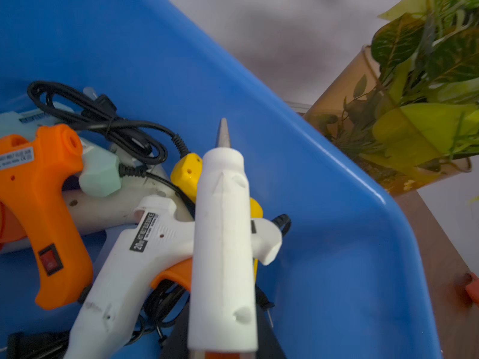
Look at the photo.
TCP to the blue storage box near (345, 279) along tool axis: 0.071 m
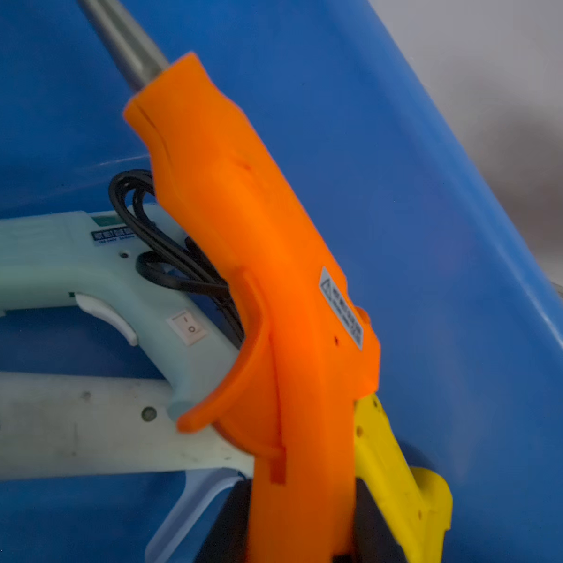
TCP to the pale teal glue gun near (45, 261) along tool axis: 0.056 m
